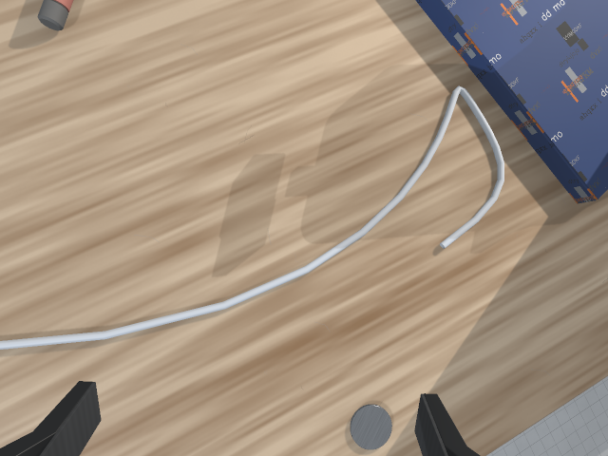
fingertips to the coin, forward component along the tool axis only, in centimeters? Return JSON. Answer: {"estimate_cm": 4.7}
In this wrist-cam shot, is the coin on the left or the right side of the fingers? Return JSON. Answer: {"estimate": "right"}
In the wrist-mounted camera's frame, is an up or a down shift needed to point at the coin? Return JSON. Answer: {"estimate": "down"}
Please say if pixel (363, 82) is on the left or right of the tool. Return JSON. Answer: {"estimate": "right"}
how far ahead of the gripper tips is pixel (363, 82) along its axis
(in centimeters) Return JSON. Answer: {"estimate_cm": 11.8}
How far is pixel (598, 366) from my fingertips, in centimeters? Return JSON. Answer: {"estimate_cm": 19.8}
